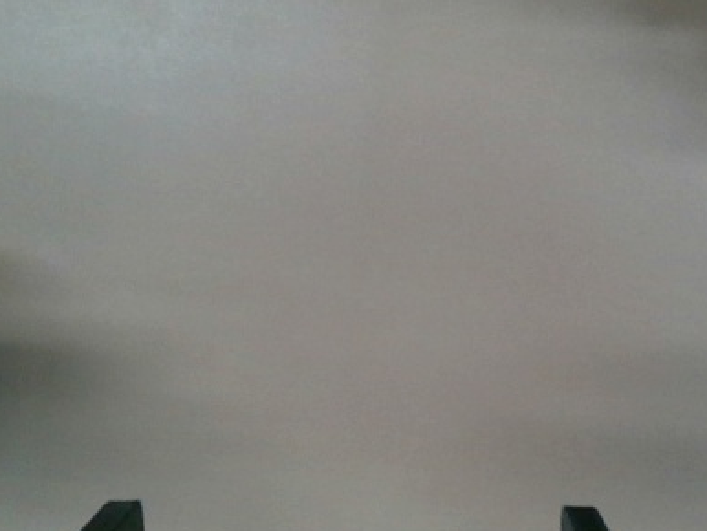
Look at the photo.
Question: From where this photo was taken, how far away is the surface at column 550, row 114?
(A) 58.7 cm (B) 41.2 cm
Answer: A

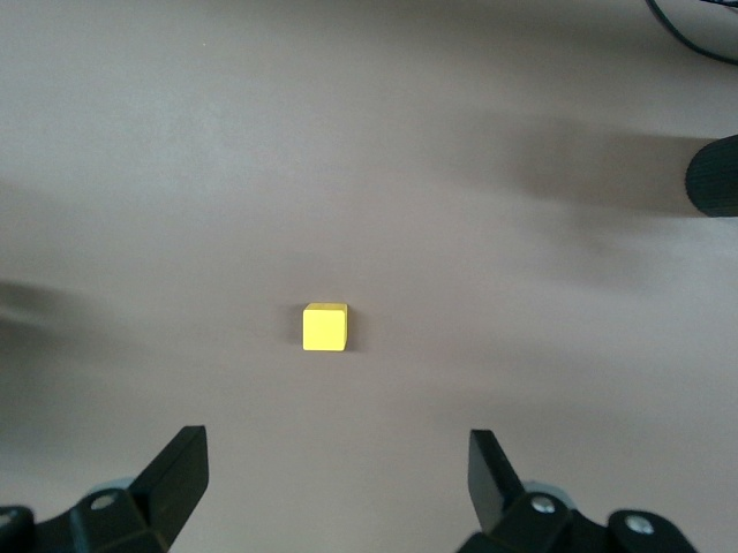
Question: From where this photo was taken, how far away is the surface at column 263, row 257?
(A) 224.5 cm (B) 113.4 cm (C) 57.3 cm (D) 444.6 cm
Answer: C

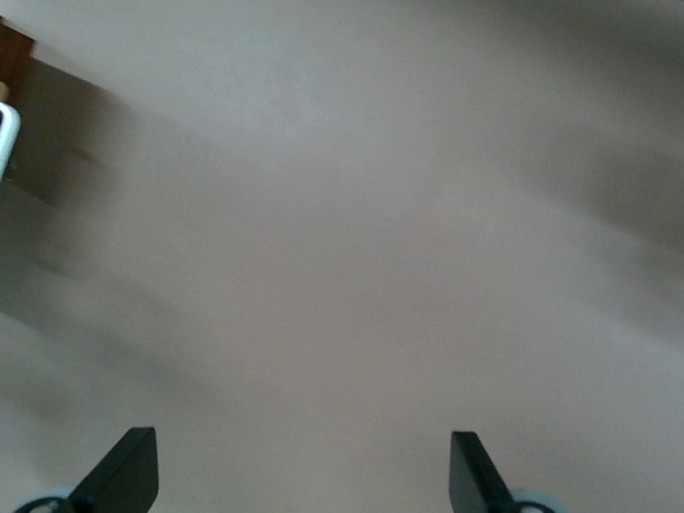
Question: From where this photo was taken, how far away is the surface at column 141, row 435?
(A) 13.9 cm (B) 26.8 cm (C) 7.2 cm (D) 3.7 cm
Answer: A

